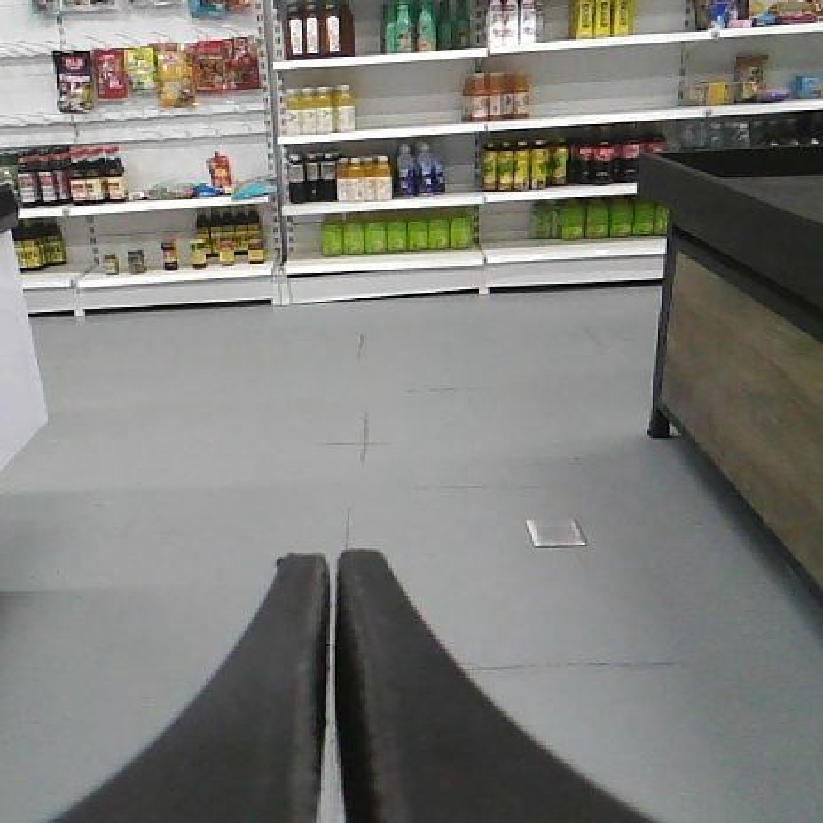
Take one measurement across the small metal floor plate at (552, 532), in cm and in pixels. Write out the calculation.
True size ≈ 11.5 cm
Edges: (530, 534), (581, 531)
Size in the image = √((581 - 530)² + (534 - 531)²) = 51 px
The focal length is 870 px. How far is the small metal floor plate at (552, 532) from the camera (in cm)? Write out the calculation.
Distance from the camera = focal length × true size / size in the image = 870 × 11.5 / 51 = 196.2 cm
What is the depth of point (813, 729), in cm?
137.6
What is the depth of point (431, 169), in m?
3.86
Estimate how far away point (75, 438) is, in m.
2.67
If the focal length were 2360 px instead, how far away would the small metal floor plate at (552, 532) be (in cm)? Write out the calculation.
Distance from the camera = focal length × true size / size in the image = 2360 × 11.5 / 51 = 532.2 cm
